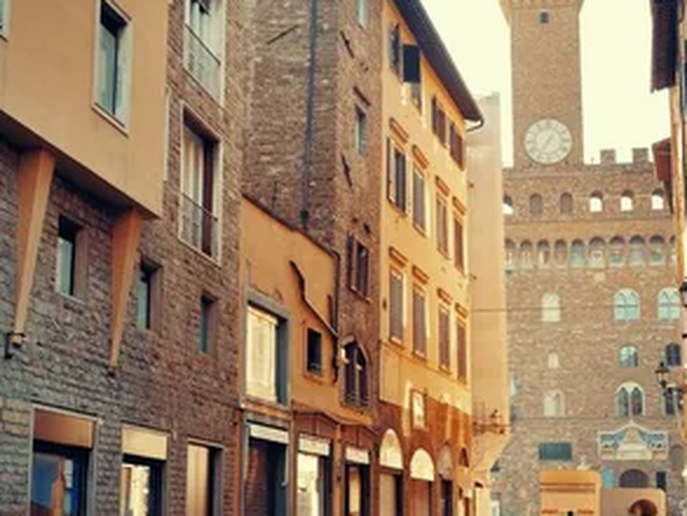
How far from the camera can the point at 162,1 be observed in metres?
20.3

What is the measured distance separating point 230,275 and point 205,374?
1968 millimetres

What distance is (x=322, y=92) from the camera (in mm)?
32410

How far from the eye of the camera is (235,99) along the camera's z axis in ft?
80.7

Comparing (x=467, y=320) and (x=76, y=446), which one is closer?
(x=76, y=446)

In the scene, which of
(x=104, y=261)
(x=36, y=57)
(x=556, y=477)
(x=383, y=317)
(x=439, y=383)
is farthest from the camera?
(x=556, y=477)

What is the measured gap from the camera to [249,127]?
107ft

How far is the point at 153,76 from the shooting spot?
19877 millimetres

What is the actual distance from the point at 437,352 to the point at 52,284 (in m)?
27.1

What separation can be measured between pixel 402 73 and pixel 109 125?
21995mm

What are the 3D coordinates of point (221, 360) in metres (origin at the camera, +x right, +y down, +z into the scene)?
(-1.99, 1.66, 23.92)

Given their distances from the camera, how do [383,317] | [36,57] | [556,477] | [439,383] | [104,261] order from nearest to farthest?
[36,57] < [104,261] < [383,317] < [439,383] < [556,477]

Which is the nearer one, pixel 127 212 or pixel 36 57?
pixel 36 57

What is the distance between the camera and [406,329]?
129 ft

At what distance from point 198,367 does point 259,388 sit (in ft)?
12.9

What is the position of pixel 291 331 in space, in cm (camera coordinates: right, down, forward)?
(-100, 143, 2837)

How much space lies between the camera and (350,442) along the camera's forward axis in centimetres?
3289

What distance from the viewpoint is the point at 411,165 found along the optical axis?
40.6m

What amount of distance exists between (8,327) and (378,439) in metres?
20.4

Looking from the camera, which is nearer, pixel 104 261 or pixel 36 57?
pixel 36 57

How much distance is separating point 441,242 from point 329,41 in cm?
1369

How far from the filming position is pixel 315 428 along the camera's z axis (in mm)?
29957

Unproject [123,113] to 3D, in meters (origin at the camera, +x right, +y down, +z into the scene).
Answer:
(-2.85, -1.86, 18.74)
